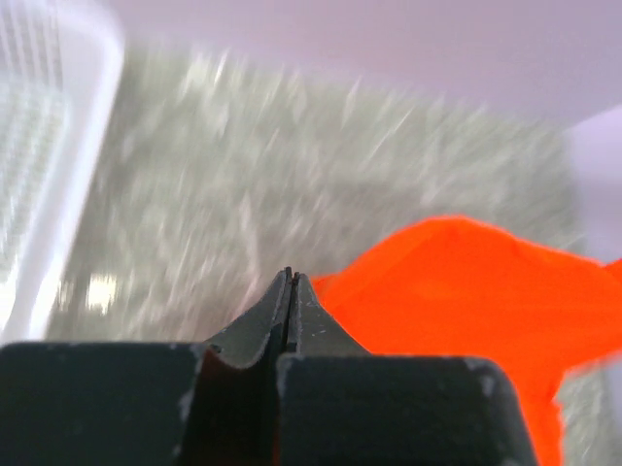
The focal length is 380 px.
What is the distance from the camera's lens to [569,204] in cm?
71.1

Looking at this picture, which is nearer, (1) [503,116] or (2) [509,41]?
(2) [509,41]

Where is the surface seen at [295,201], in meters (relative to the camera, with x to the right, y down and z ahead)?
(-0.016, -0.041, 0.457)

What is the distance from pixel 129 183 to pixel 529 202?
2.062ft

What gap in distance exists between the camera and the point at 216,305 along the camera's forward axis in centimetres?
39.5

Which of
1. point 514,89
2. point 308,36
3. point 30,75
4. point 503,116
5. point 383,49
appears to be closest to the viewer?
point 30,75

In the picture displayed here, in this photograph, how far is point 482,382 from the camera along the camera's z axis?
0.105ft

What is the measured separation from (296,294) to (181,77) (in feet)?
1.268

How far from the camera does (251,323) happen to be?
0.304 ft

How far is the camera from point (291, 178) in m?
0.459

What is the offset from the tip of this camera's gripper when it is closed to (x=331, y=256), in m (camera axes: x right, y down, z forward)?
(0.033, 0.008, 0.316)

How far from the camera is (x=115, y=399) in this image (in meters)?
0.031

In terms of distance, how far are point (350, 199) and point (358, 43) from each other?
0.187 metres

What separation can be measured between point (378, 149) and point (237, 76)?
209 mm

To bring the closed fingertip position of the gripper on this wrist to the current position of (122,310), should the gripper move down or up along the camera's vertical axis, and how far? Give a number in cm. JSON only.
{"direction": "down", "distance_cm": 5.3}

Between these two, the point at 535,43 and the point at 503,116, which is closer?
the point at 535,43

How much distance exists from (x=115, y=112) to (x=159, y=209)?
109mm

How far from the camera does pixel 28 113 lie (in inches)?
13.63

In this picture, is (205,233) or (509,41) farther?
(509,41)

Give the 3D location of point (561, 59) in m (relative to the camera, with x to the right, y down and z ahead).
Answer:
(0.348, -0.243, 0.520)

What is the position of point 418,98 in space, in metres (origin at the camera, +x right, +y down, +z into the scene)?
(0.166, -0.210, 0.580)

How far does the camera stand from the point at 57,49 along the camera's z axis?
30.6cm

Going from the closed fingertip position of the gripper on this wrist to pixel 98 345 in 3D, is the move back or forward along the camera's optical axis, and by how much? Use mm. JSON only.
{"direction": "back", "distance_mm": 115}

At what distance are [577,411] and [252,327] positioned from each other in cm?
74.6

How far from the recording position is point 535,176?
0.679 meters

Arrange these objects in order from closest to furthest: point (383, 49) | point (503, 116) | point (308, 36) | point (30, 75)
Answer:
1. point (30, 75)
2. point (308, 36)
3. point (383, 49)
4. point (503, 116)

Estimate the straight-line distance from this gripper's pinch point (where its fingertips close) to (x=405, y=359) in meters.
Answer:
0.117
